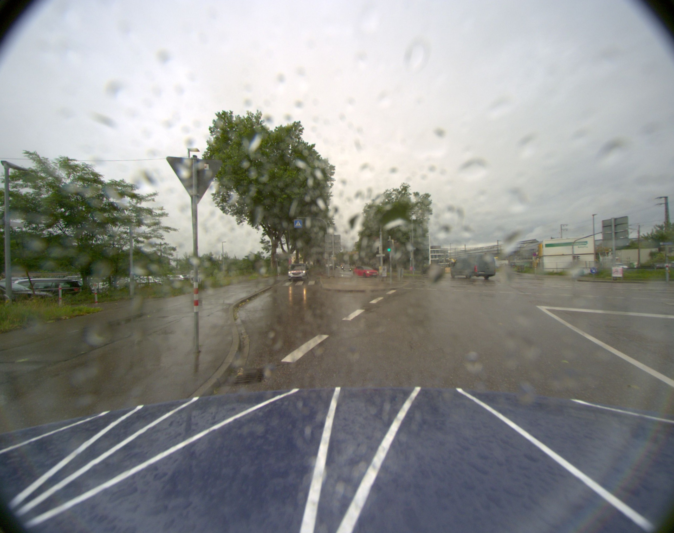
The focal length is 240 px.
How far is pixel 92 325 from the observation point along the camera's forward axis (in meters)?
6.40

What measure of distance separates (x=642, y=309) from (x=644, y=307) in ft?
1.25

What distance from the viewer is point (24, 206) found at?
9.88m

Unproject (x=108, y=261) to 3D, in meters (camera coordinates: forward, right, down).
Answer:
(12.23, -11.90, -0.37)

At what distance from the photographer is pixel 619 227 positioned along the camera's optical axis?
2145 centimetres

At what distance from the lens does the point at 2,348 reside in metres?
4.78

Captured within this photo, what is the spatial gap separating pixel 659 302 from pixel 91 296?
947 inches

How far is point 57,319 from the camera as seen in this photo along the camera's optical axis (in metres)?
6.49

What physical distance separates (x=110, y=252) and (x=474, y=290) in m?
19.6

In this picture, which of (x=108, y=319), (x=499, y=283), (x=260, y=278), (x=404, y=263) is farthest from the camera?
(x=404, y=263)

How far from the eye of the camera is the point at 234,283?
20746mm

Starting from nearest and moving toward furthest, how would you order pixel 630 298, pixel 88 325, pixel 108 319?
pixel 88 325, pixel 108 319, pixel 630 298

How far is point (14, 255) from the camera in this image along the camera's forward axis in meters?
9.94

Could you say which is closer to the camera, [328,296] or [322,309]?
[322,309]

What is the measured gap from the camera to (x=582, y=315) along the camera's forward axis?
6.93 metres

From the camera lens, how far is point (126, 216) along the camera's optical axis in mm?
12774

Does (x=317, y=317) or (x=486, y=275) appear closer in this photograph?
(x=317, y=317)

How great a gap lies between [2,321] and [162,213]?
8941 millimetres

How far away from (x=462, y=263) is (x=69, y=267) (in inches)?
1233

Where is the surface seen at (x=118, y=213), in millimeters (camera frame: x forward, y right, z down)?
(11737, -10886, -2748)

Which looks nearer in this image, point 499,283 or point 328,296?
point 328,296

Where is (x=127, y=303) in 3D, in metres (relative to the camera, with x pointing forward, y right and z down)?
(10.56, -9.41, 1.53)

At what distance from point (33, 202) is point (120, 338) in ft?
36.4
